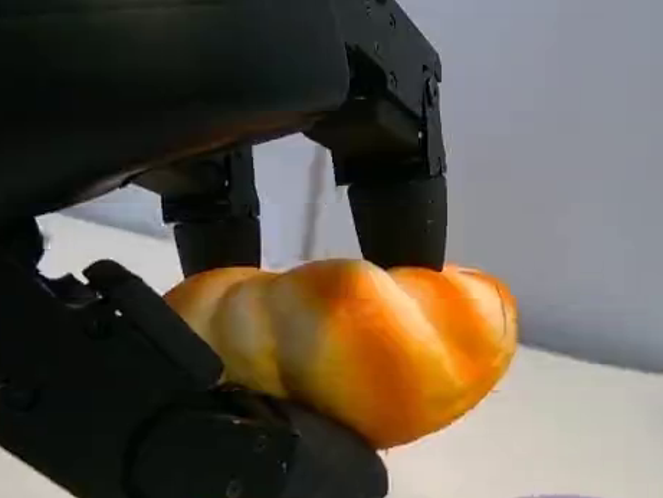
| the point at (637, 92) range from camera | 0.36 m |
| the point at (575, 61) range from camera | 0.36 m |
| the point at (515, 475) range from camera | 0.28 m |
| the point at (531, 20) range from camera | 0.36 m |
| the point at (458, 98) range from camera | 0.40 m |
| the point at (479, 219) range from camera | 0.42 m |
